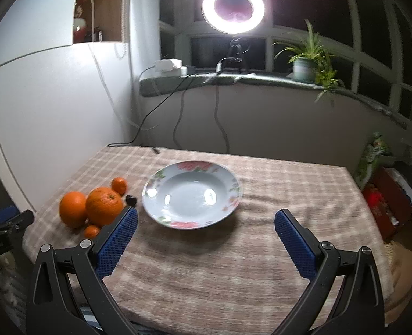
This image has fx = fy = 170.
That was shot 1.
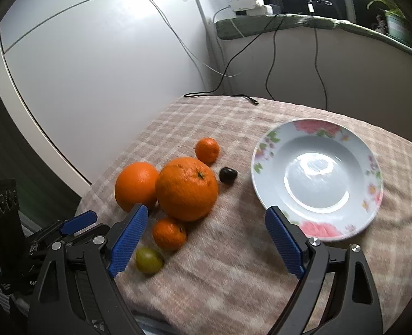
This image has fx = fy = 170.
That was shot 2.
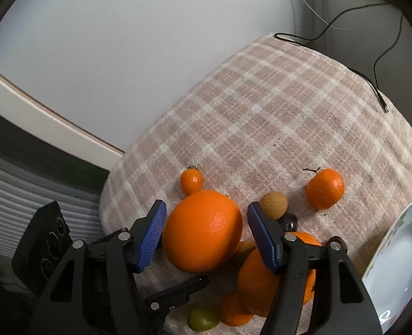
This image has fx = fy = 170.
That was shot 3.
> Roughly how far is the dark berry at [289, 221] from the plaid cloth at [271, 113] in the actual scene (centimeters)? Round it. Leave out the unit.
12
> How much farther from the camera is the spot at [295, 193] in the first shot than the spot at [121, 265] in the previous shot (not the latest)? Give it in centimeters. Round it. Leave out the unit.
27
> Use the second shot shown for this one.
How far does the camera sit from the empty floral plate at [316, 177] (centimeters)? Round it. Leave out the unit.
19
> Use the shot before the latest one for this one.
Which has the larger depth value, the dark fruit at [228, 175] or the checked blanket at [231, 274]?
dark fruit
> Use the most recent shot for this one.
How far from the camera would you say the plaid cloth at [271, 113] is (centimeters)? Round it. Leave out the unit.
18
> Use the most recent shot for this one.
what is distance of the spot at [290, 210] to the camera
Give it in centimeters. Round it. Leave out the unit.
15
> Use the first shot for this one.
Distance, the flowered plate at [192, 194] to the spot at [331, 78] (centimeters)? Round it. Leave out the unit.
59
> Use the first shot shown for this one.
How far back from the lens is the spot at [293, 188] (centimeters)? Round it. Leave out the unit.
35
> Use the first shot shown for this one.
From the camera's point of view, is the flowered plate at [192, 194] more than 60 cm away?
No.
